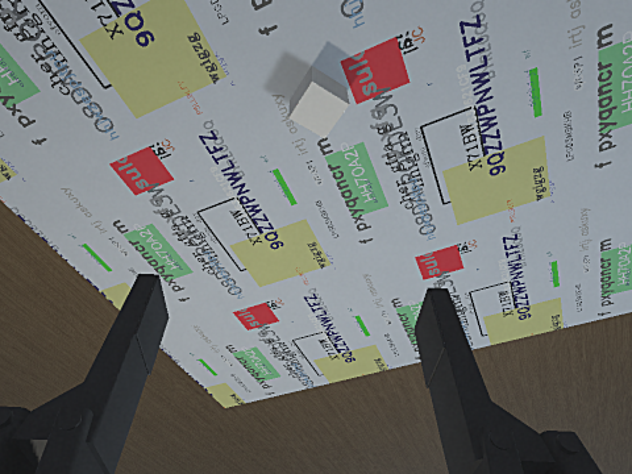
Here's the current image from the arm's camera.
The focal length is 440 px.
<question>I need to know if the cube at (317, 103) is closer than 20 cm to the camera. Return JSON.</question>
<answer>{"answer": false}</answer>
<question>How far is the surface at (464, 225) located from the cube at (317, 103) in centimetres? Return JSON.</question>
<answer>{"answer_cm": 22.4}</answer>
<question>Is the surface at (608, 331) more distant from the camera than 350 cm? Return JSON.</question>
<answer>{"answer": false}</answer>
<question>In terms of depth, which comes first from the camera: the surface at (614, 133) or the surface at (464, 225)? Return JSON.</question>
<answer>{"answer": "surface at (614, 133)"}</answer>
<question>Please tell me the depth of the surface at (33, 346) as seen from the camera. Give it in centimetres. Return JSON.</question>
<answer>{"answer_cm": 183.4}</answer>
